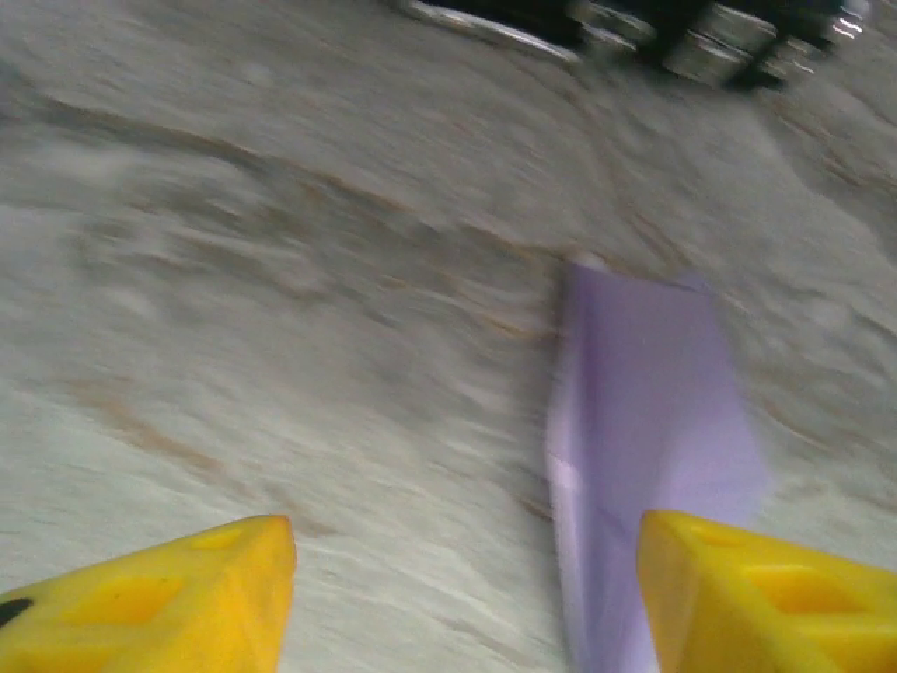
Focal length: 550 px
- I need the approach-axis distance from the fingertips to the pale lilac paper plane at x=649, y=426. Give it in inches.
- 5.7 in
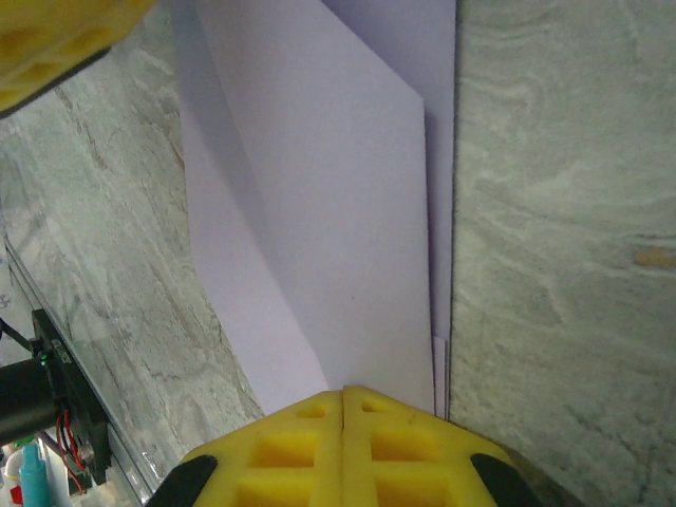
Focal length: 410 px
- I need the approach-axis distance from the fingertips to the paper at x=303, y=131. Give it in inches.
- 1.0 in
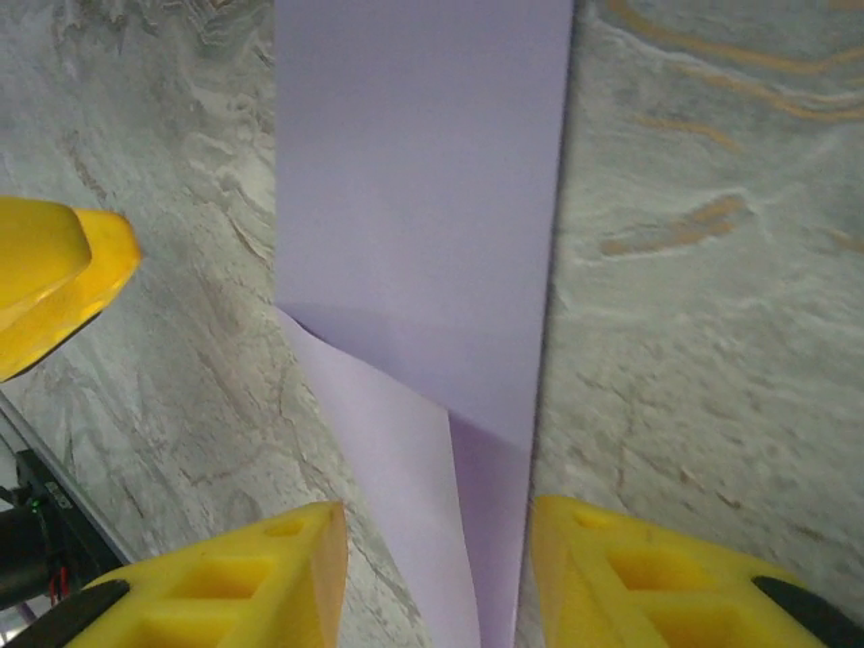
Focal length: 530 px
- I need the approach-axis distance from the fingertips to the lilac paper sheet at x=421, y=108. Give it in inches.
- 2.4 in
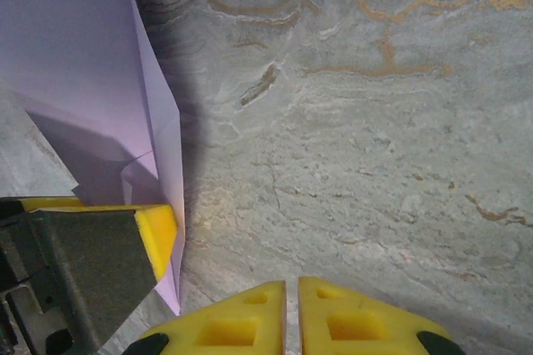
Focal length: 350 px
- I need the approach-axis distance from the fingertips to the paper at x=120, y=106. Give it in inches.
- 4.5 in
